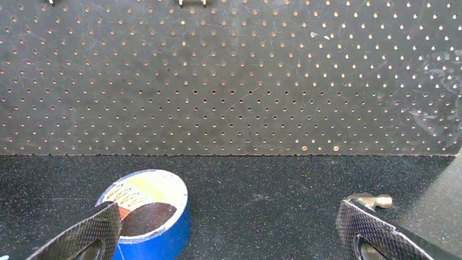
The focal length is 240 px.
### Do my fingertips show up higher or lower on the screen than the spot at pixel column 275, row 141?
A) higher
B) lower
B)

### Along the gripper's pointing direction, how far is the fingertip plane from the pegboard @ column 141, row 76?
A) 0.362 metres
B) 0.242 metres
B)

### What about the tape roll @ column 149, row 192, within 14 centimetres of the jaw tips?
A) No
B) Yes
A)

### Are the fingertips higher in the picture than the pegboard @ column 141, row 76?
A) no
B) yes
A)

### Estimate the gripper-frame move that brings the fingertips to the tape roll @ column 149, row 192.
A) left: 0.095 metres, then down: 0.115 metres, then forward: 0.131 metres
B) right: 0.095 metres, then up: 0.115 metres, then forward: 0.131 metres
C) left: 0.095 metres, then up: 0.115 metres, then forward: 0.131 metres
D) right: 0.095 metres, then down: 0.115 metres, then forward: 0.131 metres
A)

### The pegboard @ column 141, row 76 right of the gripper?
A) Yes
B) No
B)

